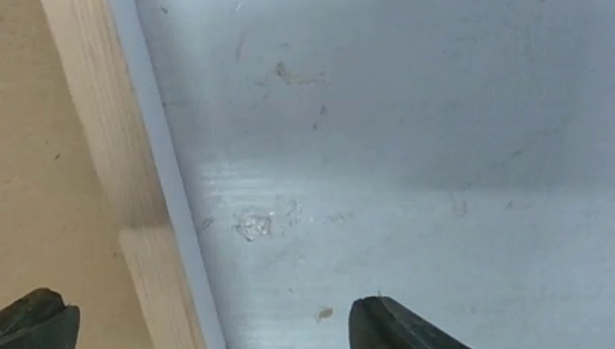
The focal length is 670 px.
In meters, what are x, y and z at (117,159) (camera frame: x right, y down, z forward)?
(-0.047, -0.004, 0.161)

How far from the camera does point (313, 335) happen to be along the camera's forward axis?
0.669 ft

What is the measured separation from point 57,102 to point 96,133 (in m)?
0.016

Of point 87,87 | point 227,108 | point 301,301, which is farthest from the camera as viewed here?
point 301,301

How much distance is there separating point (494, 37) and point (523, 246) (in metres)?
0.059

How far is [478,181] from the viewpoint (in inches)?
7.22

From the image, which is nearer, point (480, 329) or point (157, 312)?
point (157, 312)

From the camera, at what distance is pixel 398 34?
0.548ft

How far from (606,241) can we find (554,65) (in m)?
0.053

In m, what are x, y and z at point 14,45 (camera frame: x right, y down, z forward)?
(-0.072, -0.032, 0.159)

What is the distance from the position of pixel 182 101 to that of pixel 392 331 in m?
0.086

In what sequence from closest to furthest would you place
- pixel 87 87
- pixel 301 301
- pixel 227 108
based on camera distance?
pixel 87 87, pixel 227 108, pixel 301 301

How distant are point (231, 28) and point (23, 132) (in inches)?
2.37

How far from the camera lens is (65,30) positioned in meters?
0.148

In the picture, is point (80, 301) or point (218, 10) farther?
point (80, 301)

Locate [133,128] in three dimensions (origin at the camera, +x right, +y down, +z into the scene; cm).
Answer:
(-4.2, -1.1, 15.8)

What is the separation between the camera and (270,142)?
0.178m

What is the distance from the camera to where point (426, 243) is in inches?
7.51

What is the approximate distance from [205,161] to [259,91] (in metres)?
0.024

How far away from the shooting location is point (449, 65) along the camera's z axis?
0.170 meters

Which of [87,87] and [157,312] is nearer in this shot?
[87,87]

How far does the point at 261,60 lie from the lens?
0.169m

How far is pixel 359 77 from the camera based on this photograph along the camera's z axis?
17.1 centimetres
